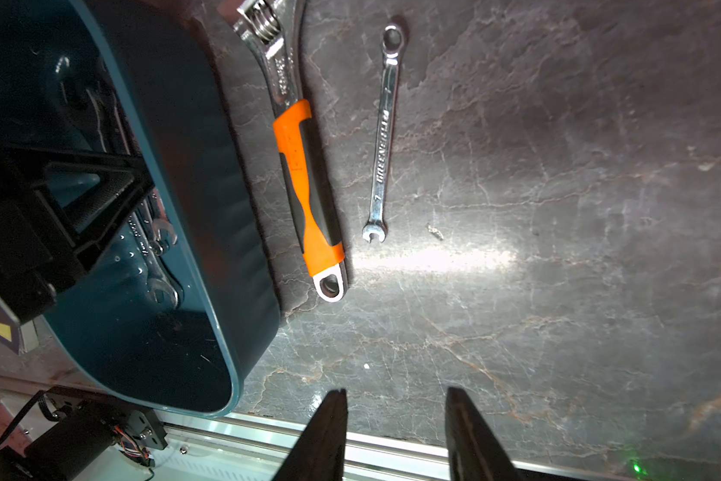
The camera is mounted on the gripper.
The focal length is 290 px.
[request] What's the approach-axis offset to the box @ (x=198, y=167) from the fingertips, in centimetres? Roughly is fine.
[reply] 9 cm.
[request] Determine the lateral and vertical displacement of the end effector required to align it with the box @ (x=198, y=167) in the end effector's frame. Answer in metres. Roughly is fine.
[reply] Left by 0.10 m / up by 0.05 m.
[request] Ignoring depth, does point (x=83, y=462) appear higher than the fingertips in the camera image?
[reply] No.
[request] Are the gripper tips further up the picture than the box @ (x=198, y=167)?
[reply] No.
